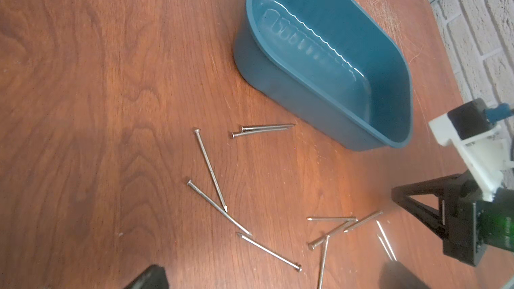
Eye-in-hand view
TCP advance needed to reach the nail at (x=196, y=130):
0.127 m.
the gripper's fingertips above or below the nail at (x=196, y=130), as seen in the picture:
Below.
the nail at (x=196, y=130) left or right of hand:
Left.
